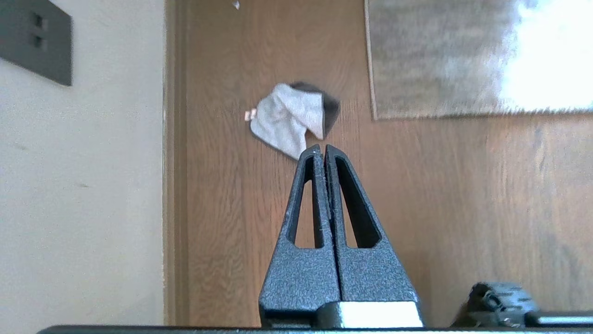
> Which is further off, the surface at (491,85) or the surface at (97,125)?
The surface at (491,85)
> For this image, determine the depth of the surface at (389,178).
Approx. 62.9 cm
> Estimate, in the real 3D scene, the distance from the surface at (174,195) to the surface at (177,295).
Approx. 19.0 cm
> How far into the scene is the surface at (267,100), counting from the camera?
Approx. 62.0 cm
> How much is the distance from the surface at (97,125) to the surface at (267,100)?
Approx. 31.6 cm
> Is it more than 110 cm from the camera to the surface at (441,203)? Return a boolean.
False
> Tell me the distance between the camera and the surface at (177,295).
Approx. 57.6 cm
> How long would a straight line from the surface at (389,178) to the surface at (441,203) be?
Approx. 11.7 cm
